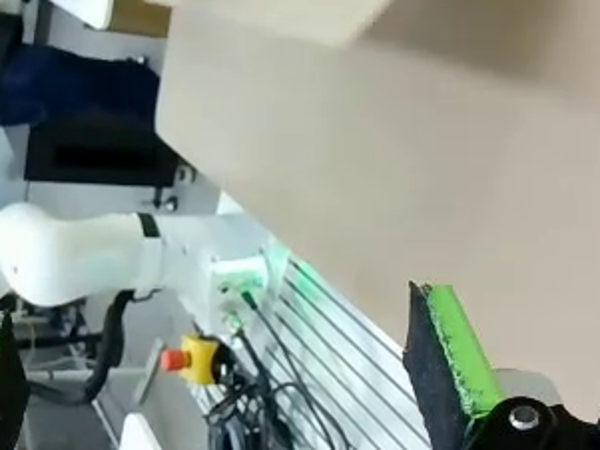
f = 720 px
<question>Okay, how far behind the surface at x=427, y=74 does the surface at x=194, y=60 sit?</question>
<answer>0.404 meters</answer>
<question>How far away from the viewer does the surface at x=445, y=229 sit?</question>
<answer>0.577 meters</answer>
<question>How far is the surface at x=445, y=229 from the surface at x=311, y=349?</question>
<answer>0.438 meters</answer>
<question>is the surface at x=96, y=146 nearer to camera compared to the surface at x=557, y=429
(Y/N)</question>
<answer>N</answer>
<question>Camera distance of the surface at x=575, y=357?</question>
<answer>0.464 meters</answer>
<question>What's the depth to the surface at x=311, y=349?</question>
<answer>0.971 meters</answer>
